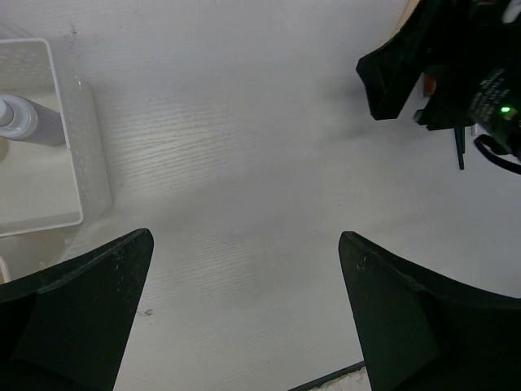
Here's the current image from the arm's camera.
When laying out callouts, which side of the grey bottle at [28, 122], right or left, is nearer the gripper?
right
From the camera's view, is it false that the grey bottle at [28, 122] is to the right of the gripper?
yes
